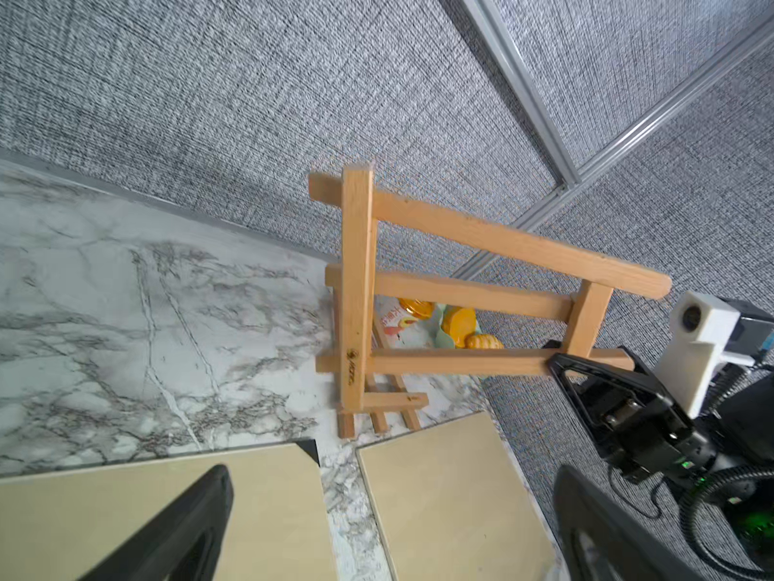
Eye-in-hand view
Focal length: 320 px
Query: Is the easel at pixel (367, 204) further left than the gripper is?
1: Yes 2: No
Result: 1
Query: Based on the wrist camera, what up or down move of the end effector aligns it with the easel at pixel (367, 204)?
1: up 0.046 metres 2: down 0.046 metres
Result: 1
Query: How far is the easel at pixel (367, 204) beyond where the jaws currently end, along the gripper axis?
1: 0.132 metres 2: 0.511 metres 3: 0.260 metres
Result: 1
